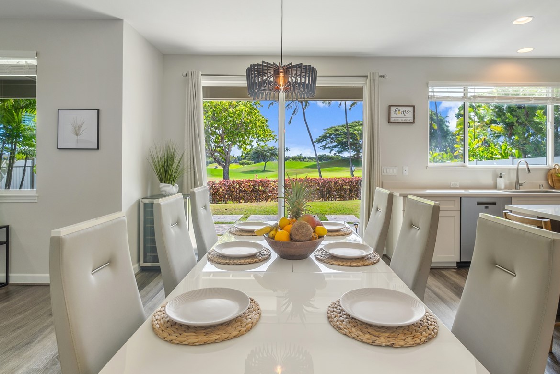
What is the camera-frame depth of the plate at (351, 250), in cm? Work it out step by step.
Edges: (323, 249), (373, 249)
Real size across the view ≈ 27.1 cm
Apparent size = 373 − 323 = 50 px
Focal length ≈ 310 px
Depth = focal length × real size / apparent size = 310 × 27.1 / 50 = 168.0 cm
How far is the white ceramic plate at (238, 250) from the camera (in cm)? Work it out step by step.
Edges: (212, 249), (263, 249)
Real size across the view ≈ 29.7 cm
Apparent size = 263 − 212 = 51 px
Depth = focal length × real size / apparent size = 310 × 29.7 / 51 = 180.5 cm
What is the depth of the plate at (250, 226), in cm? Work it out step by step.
Edges: (234, 224), (271, 225)
Real size across the view ≈ 26.9 cm
Apparent size = √((271 − 234)² + (225 − 224)²) = 37 px
Depth = focal length × real size / apparent size = 310 × 26.9 / 37 = 225.4 cm
